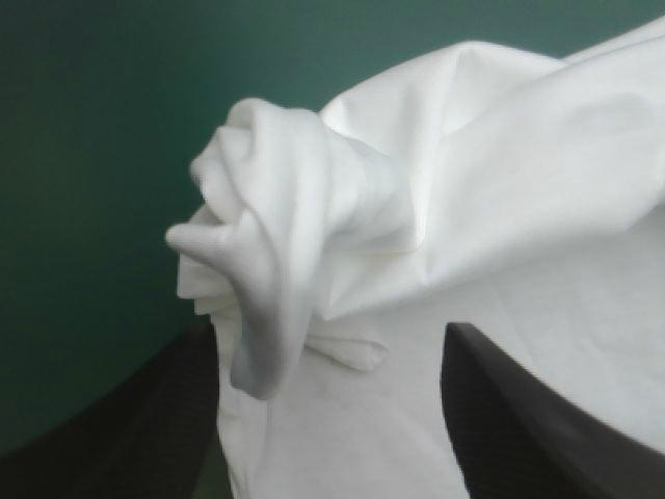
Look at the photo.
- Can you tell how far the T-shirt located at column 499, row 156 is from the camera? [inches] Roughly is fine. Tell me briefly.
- Approximately 8 inches.
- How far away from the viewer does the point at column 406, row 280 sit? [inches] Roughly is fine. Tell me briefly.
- About 8 inches from the camera.
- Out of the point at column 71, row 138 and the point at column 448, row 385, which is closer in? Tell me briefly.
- It looks like the point at column 448, row 385 is nearer.
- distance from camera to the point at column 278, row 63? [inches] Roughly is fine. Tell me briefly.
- The depth is 9 inches.
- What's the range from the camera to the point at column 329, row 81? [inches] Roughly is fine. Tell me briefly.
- That's 9 inches.
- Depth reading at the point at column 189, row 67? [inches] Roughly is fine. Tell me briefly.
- Approximately 9 inches.
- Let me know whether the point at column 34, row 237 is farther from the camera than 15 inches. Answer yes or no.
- No
